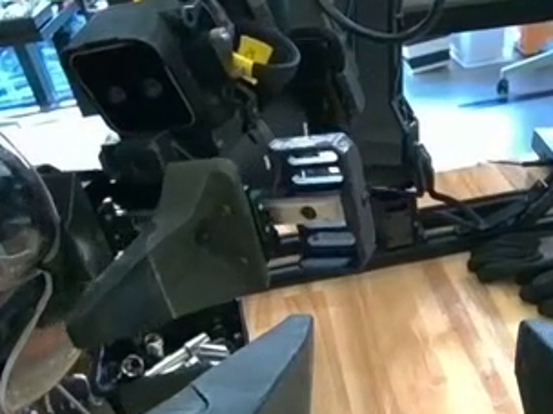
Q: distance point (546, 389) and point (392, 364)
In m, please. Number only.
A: 0.454
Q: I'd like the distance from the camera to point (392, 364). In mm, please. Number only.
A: 518
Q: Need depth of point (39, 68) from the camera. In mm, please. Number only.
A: 3224
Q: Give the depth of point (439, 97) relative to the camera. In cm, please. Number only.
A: 284.6
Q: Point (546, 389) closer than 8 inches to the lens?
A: yes
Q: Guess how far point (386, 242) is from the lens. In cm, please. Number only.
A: 62.7
